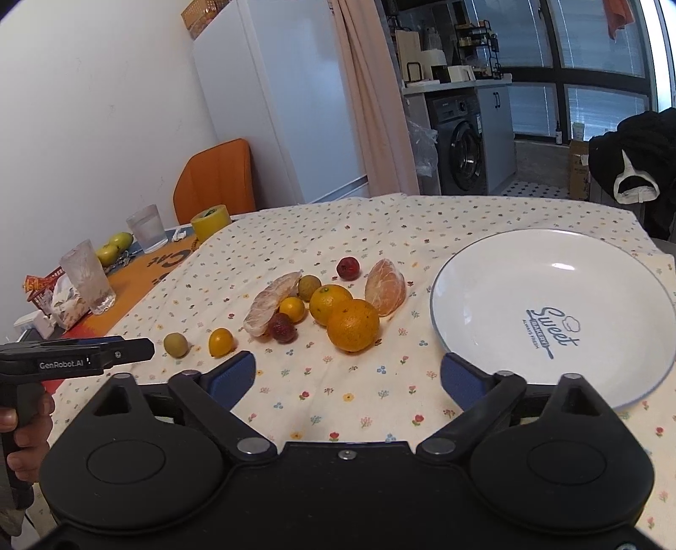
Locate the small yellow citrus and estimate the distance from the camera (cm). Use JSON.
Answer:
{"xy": [221, 342], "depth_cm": 27.9}

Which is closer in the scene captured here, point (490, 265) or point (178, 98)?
point (490, 265)

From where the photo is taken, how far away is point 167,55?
964 mm

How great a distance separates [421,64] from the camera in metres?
1.418

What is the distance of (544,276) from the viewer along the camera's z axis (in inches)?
9.76

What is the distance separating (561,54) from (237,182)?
2502mm

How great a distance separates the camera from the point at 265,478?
4.7cm

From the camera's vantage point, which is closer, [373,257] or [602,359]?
[602,359]

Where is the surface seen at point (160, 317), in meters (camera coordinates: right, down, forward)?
(-0.236, 0.046, 0.346)

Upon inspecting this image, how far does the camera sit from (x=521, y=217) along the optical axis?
0.374m

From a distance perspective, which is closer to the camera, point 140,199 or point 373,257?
point 373,257

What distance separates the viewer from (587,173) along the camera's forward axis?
65.16 inches

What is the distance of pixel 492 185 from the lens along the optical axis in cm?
205.1

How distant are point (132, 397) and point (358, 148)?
1240 millimetres

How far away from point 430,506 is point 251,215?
64.4 cm

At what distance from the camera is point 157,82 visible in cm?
98.9

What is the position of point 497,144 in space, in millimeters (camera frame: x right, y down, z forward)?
(1098, -991, 1969)

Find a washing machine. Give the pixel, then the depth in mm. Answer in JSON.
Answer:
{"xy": [461, 148], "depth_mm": 1627}

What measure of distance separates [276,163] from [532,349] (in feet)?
3.409

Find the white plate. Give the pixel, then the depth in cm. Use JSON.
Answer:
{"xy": [486, 271], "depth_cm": 26.2}
